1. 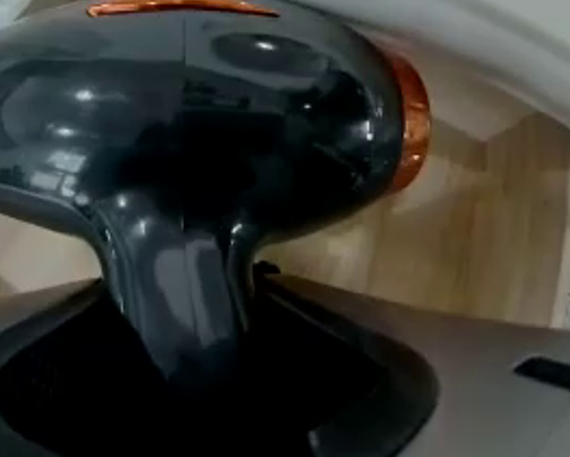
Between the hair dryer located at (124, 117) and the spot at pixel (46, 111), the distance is 1.8 cm.
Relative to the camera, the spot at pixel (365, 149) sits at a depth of 8.8 cm.
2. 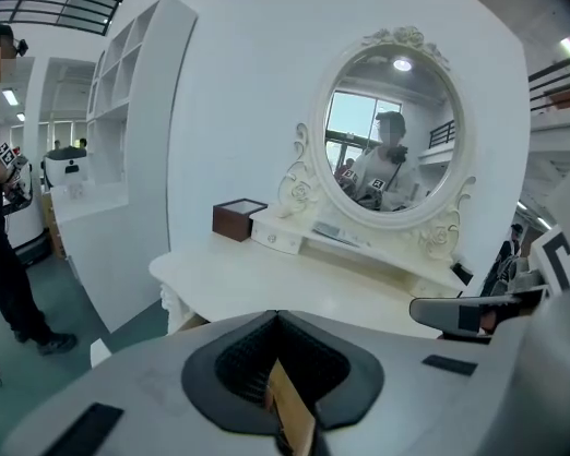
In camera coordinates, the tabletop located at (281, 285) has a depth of 37.2 cm.
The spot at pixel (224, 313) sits 26.4 cm from the camera.
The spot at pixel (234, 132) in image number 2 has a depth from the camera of 60.1 cm.
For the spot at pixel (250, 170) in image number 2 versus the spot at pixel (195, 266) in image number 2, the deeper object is the spot at pixel (250, 170) in image number 2.
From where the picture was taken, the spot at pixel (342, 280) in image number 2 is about 43.8 cm away.
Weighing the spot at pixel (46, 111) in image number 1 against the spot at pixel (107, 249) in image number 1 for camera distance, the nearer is the spot at pixel (46, 111) in image number 1.
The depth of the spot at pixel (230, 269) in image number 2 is 38.4 cm.
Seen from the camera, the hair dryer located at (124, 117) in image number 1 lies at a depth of 5.8 cm.
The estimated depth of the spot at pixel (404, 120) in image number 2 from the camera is 40.8 cm.
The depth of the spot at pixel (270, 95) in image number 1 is 6.8 cm.
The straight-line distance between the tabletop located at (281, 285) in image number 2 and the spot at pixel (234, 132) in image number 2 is 60.7 cm.
